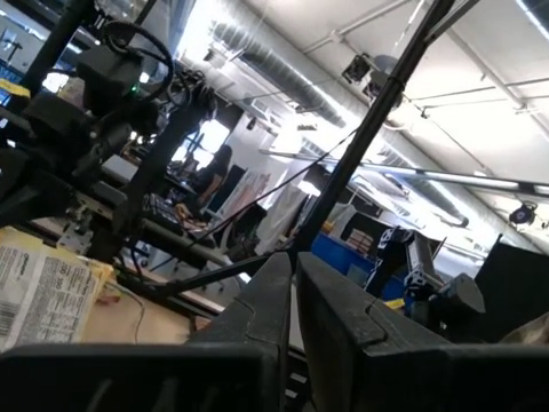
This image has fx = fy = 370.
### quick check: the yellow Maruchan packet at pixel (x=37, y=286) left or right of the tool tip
left

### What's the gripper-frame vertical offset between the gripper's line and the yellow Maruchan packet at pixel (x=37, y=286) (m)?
0.130 down

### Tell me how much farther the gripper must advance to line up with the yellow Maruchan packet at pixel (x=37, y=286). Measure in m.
0.201

